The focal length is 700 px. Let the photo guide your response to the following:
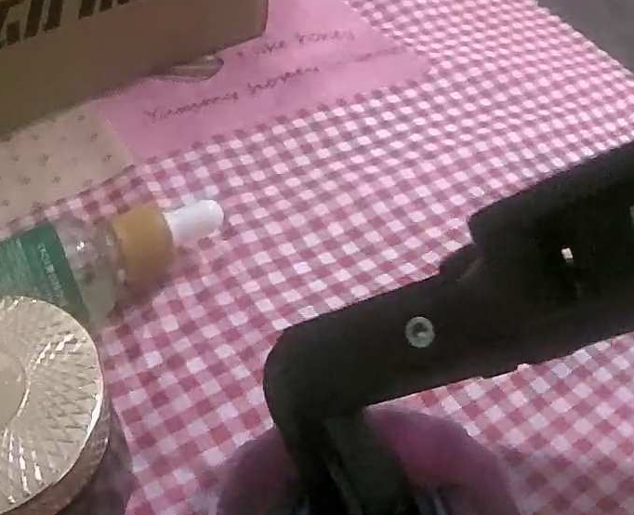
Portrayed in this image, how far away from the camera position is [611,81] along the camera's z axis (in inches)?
11.87

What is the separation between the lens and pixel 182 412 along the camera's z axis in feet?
0.571

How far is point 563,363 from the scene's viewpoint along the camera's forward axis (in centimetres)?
19.1

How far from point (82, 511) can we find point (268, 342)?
72mm

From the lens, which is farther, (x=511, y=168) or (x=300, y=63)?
(x=300, y=63)

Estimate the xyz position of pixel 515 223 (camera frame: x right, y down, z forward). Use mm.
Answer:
(23, -4, 78)

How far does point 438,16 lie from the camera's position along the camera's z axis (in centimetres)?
32.9

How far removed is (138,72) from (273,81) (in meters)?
0.056

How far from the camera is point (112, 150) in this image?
24.3 cm

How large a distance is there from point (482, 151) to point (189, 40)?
0.129m

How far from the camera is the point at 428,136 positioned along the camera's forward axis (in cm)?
25.9

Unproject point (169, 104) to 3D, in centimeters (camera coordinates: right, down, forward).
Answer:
(-5.8, -6.1, 26.6)

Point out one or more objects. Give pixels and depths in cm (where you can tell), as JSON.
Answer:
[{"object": "pink checked bench", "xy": [466, 170], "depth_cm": 24.6}, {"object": "round purple plastic dish", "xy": [470, 468]}]

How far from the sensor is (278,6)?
324mm

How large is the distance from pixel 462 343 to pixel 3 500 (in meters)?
0.089

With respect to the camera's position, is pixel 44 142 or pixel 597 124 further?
pixel 597 124

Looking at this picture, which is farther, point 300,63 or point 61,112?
point 300,63

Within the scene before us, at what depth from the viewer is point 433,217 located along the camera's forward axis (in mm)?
228
